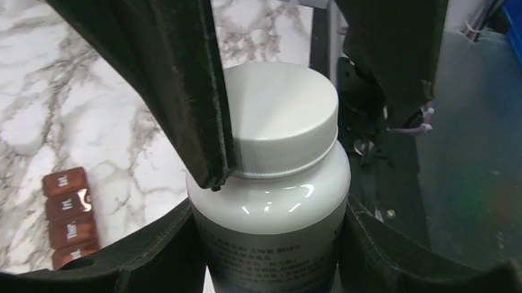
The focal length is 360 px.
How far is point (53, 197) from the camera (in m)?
0.344
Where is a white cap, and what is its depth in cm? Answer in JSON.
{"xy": [283, 105], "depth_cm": 8.8}
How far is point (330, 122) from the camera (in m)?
0.086
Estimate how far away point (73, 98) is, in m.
0.450
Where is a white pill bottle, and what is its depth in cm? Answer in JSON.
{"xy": [270, 228], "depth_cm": 9.0}
